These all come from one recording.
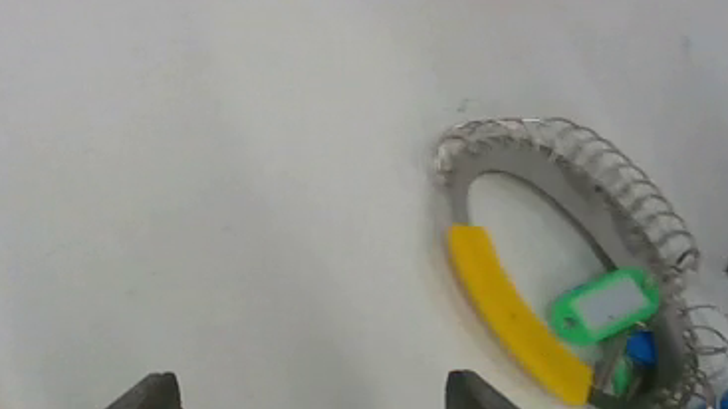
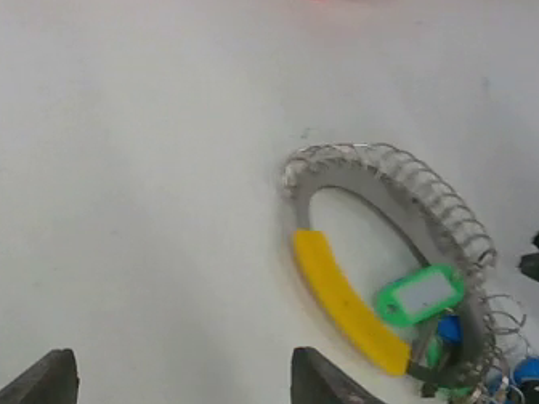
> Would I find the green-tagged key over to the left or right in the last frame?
Right
